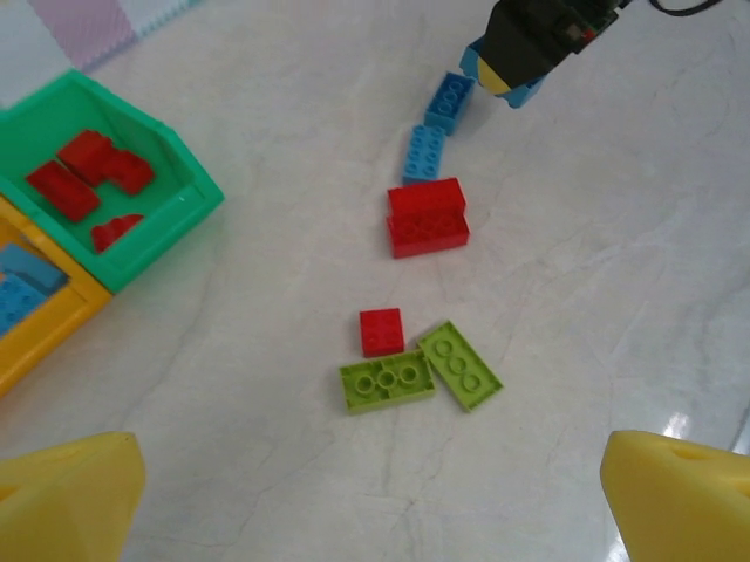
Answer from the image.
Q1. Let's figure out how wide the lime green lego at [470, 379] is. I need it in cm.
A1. 3.1cm

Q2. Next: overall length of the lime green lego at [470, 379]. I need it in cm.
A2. 6.2cm

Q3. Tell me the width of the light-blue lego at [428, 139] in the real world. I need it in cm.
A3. 3.0cm

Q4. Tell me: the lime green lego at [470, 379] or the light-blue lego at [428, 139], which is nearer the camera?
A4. The lime green lego

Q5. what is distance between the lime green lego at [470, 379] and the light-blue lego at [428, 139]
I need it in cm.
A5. 22.6cm

